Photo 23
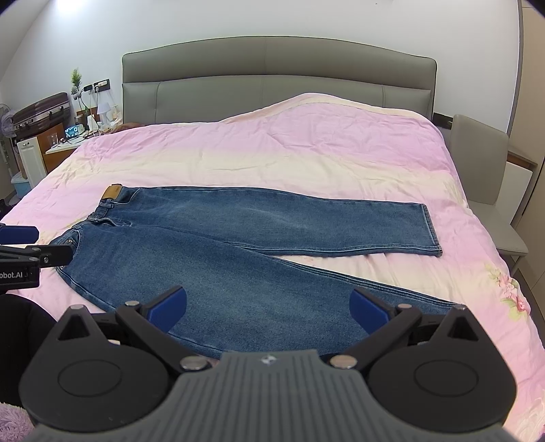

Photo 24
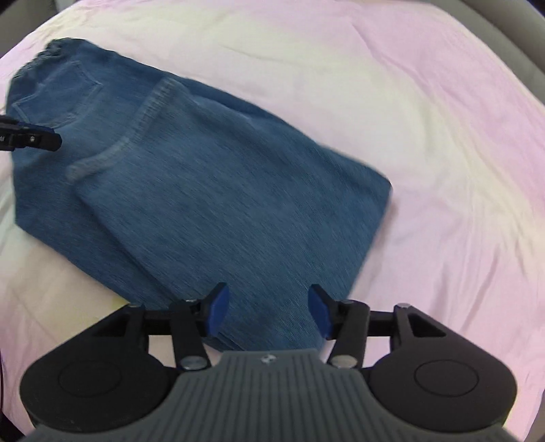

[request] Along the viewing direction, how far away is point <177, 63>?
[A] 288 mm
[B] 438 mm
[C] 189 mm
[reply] A
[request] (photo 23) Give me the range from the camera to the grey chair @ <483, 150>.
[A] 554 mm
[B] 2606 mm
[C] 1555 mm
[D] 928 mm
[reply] D
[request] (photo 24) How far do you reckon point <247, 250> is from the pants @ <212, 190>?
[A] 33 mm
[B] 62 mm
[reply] B
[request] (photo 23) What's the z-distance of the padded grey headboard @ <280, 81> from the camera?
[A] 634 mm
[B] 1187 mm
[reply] B
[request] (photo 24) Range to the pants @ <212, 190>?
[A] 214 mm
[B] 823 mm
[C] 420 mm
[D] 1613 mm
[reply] A
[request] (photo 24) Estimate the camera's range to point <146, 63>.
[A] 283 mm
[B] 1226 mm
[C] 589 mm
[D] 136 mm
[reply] A
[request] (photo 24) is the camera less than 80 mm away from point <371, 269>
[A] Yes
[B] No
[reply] B
